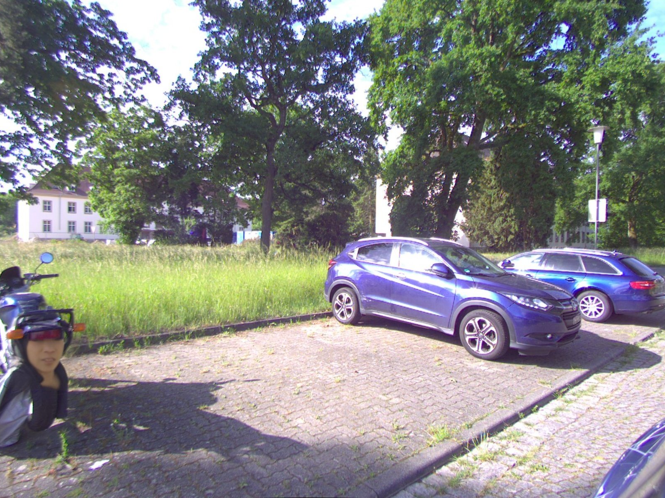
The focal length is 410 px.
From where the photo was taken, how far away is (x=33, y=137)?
2226 centimetres

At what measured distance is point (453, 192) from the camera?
2499 cm

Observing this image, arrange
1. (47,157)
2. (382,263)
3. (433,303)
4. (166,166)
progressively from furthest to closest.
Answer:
(166,166) → (47,157) → (382,263) → (433,303)

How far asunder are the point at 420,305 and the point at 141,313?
13.9ft

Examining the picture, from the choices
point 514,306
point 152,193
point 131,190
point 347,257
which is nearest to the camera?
point 514,306

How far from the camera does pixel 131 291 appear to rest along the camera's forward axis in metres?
6.76

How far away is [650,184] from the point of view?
48.7m

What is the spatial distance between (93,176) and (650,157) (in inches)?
2476

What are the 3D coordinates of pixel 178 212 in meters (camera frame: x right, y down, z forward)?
(-17.10, -3.91, 44.74)

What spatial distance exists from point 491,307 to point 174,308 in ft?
16.0

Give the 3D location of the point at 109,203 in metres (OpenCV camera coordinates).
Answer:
(-25.66, -4.99, 46.13)

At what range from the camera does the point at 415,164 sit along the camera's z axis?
33.0 m

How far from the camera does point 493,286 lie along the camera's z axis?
5687 millimetres

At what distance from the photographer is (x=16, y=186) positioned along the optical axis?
23136 mm

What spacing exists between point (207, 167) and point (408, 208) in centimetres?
1371

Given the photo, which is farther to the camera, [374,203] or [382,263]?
[374,203]

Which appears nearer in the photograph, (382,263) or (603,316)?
(382,263)

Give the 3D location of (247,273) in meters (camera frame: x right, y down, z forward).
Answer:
(-1.65, 0.45, 7.95)

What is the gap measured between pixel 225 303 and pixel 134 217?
145 ft

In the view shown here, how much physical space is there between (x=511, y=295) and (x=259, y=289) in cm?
460

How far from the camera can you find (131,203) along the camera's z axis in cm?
4248

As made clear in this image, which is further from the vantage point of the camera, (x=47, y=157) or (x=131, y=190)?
(x=131, y=190)

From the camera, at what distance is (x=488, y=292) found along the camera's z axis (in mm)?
5640
